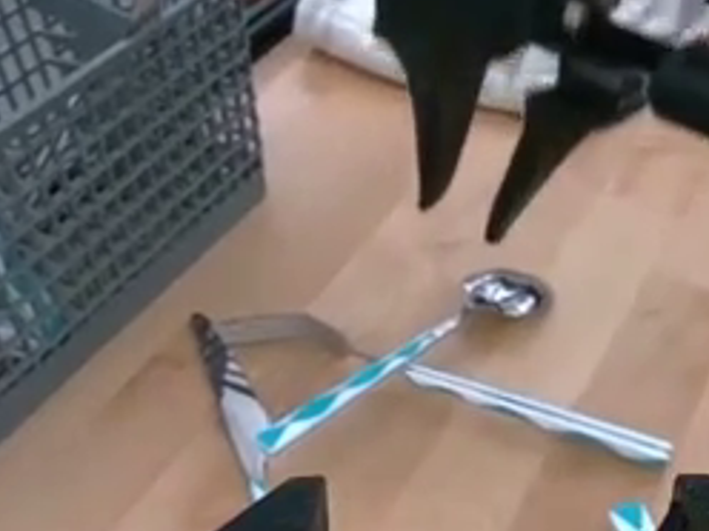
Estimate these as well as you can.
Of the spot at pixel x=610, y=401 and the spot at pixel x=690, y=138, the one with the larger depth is the spot at pixel x=690, y=138.
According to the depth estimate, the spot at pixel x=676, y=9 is 60 cm from the camera.
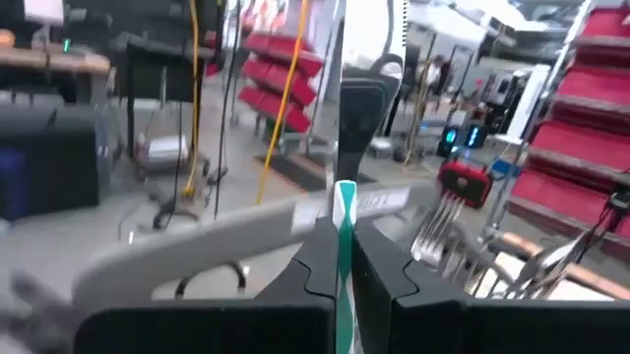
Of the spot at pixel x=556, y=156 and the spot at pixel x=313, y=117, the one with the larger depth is the spot at pixel x=313, y=117.
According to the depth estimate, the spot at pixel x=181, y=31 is 213 cm from the camera.
